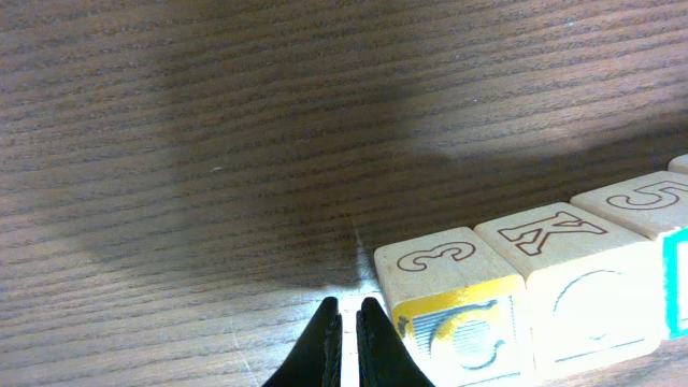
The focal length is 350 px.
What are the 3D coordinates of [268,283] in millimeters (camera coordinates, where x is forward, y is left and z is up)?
(104, 23, -27)

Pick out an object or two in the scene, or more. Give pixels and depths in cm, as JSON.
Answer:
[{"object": "end cube", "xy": [452, 296], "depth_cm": 7.2}, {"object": "table", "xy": [216, 129], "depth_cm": 9.2}]

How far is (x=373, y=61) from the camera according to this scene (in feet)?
0.295

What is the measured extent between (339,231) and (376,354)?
0.041 m

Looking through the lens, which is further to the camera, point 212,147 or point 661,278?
point 212,147

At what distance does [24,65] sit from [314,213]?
0.081 meters

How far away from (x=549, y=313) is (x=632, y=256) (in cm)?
2.0

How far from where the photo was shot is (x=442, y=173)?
9.9 cm

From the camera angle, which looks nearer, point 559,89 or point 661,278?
point 661,278

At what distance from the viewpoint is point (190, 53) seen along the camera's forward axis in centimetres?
8.7

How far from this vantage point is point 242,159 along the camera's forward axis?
0.095 m

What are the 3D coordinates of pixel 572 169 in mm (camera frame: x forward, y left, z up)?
(100, -65, 7)

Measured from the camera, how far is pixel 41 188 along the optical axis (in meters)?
0.093

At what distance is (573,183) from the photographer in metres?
0.101

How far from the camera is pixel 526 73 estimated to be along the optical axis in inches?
3.65

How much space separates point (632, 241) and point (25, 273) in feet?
0.508

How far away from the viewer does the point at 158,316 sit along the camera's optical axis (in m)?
0.105
